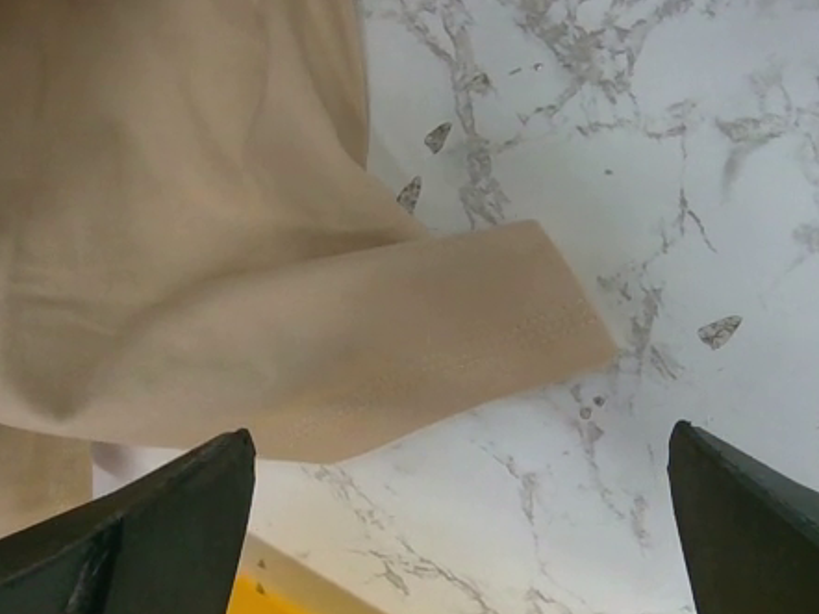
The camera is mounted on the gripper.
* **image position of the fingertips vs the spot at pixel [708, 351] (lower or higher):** lower
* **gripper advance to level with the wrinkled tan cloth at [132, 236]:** 0.092m
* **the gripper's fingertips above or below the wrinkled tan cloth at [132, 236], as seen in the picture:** below
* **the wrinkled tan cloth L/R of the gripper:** left
